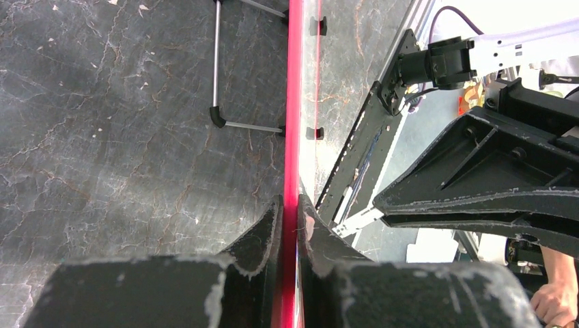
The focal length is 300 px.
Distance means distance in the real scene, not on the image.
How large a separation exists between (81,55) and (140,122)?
71 mm

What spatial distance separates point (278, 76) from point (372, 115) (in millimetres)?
232

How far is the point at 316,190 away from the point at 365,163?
135 millimetres

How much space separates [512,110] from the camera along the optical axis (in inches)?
6.75

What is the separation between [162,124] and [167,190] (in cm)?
6.8

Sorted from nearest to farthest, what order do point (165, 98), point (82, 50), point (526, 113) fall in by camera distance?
point (526, 113) → point (82, 50) → point (165, 98)

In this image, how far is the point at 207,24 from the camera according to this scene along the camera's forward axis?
1.067 ft

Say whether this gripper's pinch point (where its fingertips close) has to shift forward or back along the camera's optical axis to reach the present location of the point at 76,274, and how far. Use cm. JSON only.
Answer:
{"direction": "back", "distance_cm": 11.4}

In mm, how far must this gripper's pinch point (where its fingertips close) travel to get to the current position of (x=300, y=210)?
28

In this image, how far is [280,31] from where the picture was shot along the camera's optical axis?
0.396 metres

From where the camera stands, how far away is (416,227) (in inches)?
7.18

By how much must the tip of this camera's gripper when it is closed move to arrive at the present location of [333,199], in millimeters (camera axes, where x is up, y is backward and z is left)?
(-38, -340, -67)

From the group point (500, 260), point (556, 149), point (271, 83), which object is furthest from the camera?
point (500, 260)

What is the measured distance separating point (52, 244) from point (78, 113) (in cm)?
11.1

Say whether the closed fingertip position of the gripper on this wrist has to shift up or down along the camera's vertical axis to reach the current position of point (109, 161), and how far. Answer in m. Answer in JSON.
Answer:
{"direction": "up", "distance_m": 0.022}

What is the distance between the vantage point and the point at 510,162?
0.164 m

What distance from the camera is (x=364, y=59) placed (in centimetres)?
53.4

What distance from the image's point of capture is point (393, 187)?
18.5 centimetres

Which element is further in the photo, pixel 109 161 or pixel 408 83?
pixel 408 83

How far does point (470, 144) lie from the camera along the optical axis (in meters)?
0.183

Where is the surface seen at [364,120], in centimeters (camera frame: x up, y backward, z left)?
(8.1, -53.8, -12.9)

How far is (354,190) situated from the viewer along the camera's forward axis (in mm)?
525

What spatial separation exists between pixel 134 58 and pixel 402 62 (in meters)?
0.490

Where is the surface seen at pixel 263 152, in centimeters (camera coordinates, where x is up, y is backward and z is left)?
(1.6, -38.5, 4.0)

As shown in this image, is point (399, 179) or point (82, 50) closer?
point (399, 179)

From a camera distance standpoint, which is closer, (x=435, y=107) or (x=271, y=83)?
(x=271, y=83)

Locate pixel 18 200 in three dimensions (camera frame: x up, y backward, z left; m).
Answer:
(-0.027, -0.226, 0.214)
